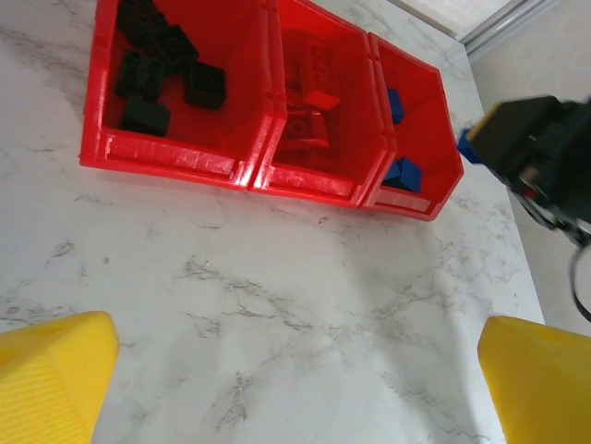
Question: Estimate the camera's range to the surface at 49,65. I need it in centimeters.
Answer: Around 26.6 cm.

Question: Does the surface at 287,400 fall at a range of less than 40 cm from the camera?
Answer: yes

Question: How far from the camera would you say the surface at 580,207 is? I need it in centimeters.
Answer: Looks like 21.7 cm.

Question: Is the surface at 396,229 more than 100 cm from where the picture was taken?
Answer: no

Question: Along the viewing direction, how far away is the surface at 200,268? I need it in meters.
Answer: Maybe 0.284 m.

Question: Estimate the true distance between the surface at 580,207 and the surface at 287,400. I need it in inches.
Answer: Estimated: 9.7 in.

